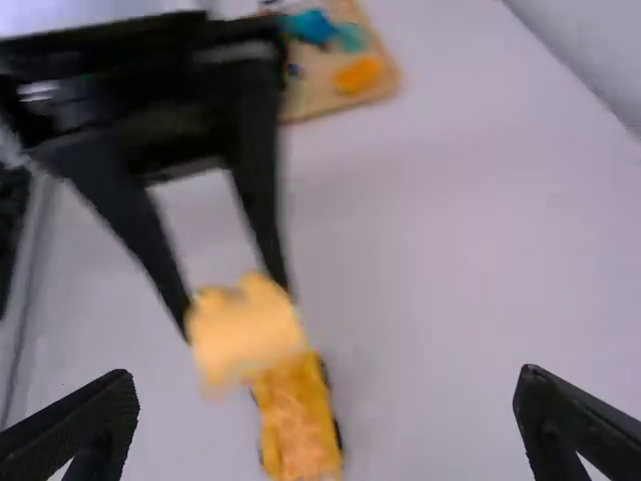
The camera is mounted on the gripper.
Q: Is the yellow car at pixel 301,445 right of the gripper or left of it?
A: left
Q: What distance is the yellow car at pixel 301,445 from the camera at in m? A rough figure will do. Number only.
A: 0.28
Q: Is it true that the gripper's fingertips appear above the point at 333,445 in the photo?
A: yes
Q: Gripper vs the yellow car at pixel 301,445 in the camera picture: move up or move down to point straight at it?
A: down
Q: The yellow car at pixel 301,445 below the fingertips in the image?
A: yes
